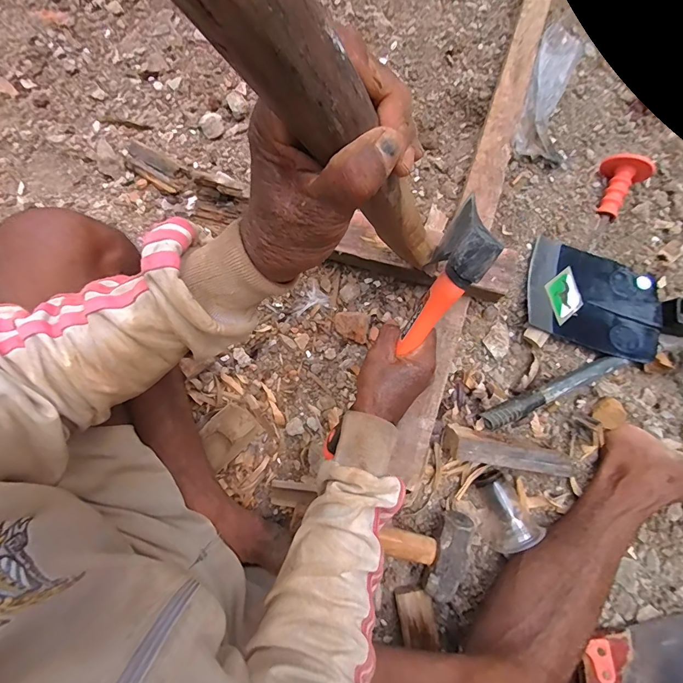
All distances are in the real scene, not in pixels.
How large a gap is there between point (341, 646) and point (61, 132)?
0.81 meters

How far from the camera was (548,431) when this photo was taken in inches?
23.17

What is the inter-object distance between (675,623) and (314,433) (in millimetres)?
551

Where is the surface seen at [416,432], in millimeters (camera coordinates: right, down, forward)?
(107, 130, 546)

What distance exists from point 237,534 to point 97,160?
60.7cm

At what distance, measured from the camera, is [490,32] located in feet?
2.33

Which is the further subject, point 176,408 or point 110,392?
point 176,408

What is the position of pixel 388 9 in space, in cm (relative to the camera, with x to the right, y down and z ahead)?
(8.4, -59.6, 68.9)

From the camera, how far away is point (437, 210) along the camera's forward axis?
0.63 m

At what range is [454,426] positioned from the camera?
0.57 m

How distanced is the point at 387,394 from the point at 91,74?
75.0 centimetres

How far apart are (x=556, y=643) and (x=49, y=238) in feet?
2.19

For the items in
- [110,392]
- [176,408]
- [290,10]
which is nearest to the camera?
[290,10]

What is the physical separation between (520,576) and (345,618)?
28.4 centimetres

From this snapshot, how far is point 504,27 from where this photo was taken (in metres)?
0.72

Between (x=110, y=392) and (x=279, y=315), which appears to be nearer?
(x=110, y=392)

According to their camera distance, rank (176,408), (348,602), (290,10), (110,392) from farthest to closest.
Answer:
(176,408), (348,602), (110,392), (290,10)

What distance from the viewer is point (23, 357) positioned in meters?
0.28

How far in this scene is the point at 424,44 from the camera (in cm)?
68.3

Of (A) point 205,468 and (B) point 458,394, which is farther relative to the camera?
(B) point 458,394

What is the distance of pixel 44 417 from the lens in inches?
10.55

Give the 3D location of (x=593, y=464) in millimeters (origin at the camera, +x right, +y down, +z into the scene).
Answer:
(378, 183, 575)

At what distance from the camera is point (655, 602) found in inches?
21.16
